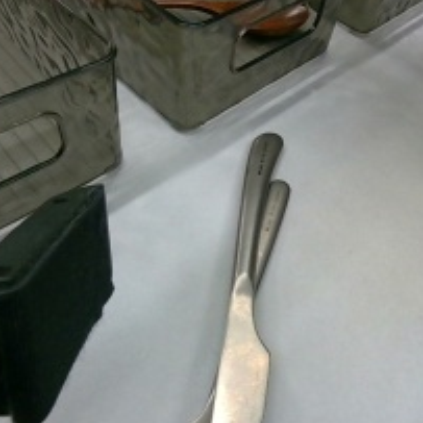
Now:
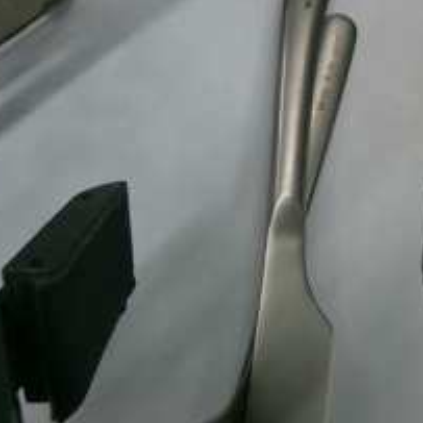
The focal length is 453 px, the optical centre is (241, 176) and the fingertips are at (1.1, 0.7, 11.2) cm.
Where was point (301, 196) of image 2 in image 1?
[252, 277]
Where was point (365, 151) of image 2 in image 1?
[296, 257]
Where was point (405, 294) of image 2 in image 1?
[324, 348]
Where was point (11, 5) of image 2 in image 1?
[87, 168]
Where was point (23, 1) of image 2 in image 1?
[94, 166]
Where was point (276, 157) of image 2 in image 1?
[237, 254]
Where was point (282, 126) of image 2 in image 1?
[242, 236]
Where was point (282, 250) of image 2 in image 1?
[239, 306]
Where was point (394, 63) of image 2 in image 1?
[314, 208]
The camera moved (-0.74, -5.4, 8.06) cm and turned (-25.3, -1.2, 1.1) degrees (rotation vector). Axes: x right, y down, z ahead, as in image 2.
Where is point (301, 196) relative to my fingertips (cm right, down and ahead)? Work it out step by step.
In image 1: (252, 277)
Lens distortion: small
Corrected for the turn = (252, 277) rotated by (25.3, 1.2, -1.1) degrees = (262, 73)
Shift in y = 73 - 196 = -123 px
Pixels from centre = 73 - 176 = -103 px
Depth = (focal length * move down - pixels from centre * move ahead) / shift = (453 * (-5.4) - (-103) * 8.06) / (-123) = (-2446.2 - (-830.18)) / (-123) = -1616.02 / (-123) = 13.1 cm
Right of the camera = (x - centre x) * depth / focal length = (301 - 241) * 13.1 / 453 = 1.7 cm
Down from the camera = (y - centre y) * depth / focal length = (196 - 176) * 13.1 / 453 = 0.6 cm
Offset = (right, down, depth) - fingertips = (1.7, 0.6, 13.1) - (1.1, 0.7, 11.2) = (0.6, -0.1, 1.9) cm
Would closing now pinch that exact spot? no
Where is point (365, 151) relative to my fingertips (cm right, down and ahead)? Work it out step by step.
In image 1: (296, 257)
Lens distortion: small
Corrected for the turn = (296, 257) rotated by (25.3, 1.2, -1.1) degrees = (307, 52)
Shift in y = 52 - 151 = -99 px
Pixels from centre = 52 - 176 = -124 px
Depth = (focal length * move down - pixels from centre * move ahead) / shift = (453 * (-5.4) - (-124) * 8.06) / (-99) = (-2446.2 - (-999.44)) / (-99) = -1446.76 / (-99) = 14.6 cm
Right of the camera = (x - centre x) * depth / focal length = (365 - 241) * 14.6 / 453 = 4.0 cm
Down from the camera = (y - centre y) * depth / focal length = (151 - 176) * 14.6 / 453 = -0.8 cm
Offset = (right, down, depth) - fingertips = (4.0, -0.8, 14.6) - (1.1, 0.7, 11.2) = (2.9, -1.5, 3.4) cm
Would closing now pinch that exact spot? no
